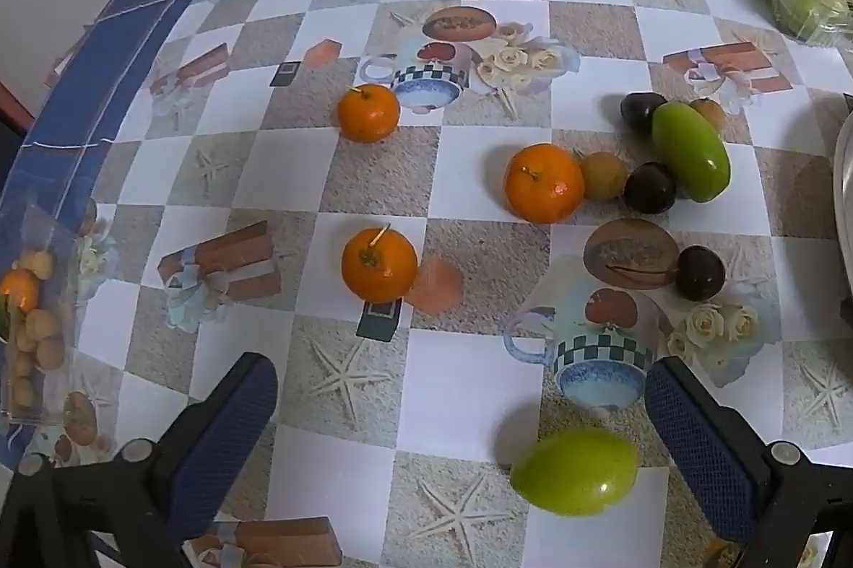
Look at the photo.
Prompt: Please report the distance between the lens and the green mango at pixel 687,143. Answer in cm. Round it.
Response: 21 centimetres

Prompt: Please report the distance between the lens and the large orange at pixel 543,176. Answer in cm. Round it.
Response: 21 centimetres

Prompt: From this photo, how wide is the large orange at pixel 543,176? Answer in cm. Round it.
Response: 4 centimetres

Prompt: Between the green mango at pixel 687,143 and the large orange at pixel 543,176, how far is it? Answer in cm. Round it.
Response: 8 centimetres

